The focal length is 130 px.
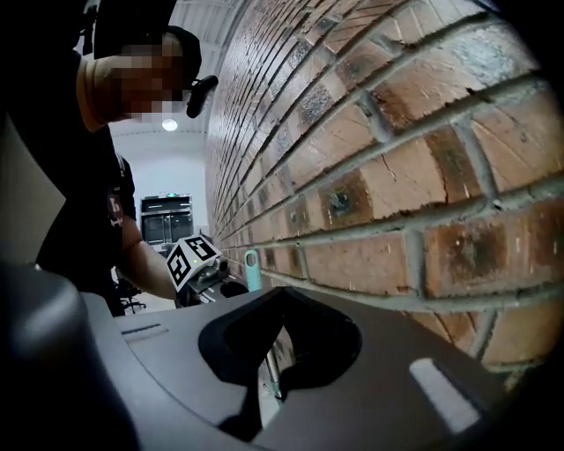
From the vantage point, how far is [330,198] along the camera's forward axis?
125mm

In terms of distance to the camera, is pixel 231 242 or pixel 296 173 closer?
pixel 296 173

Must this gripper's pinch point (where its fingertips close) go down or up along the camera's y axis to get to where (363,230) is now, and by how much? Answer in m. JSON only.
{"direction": "up", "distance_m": 0.048}

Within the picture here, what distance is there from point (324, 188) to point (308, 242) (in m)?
0.066

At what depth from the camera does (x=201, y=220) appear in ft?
13.811

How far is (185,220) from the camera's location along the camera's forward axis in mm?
3988

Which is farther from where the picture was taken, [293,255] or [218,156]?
[218,156]

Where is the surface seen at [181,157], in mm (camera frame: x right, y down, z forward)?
(-3903, -2545, 4057)

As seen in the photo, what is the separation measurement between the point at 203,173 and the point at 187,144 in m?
1.506

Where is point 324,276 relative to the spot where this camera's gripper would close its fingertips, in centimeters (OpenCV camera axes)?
(5.2, 0.5, 3.3)

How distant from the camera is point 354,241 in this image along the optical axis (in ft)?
0.351

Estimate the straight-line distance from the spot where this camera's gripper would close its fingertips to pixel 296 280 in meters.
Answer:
0.089

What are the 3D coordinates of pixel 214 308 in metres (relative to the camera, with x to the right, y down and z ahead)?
(-0.038, 0.046, 0.061)

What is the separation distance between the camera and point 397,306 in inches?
2.96

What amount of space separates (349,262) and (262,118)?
294mm

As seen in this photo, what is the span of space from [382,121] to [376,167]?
0.037 m

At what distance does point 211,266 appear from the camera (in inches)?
8.71

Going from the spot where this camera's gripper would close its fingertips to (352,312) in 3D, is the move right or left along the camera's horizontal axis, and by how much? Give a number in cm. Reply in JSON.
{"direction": "right", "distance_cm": 4.4}

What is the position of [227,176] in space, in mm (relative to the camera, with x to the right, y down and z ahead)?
(-242, -203, 533)

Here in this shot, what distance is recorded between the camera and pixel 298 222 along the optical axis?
0.559 ft

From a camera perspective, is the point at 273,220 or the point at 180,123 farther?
the point at 180,123

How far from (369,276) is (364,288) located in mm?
14

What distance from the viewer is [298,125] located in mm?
147

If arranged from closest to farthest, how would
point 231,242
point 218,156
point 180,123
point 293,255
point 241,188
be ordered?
point 293,255
point 241,188
point 231,242
point 218,156
point 180,123

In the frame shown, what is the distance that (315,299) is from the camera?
84 millimetres

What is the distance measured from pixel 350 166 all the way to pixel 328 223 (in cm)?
5.8

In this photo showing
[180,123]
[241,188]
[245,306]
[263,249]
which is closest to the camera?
[245,306]
